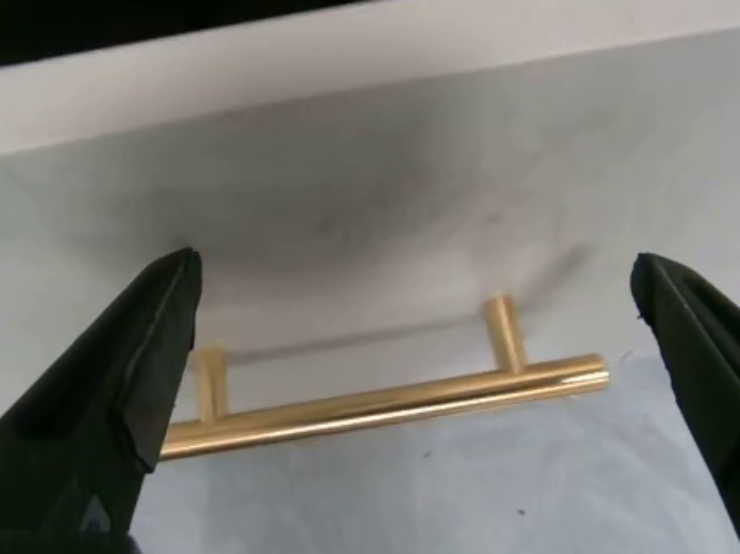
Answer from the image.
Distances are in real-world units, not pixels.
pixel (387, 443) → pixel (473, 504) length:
0.11 meters.
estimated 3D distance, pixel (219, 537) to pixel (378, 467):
0.19 meters.
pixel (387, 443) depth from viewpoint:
0.64 meters.
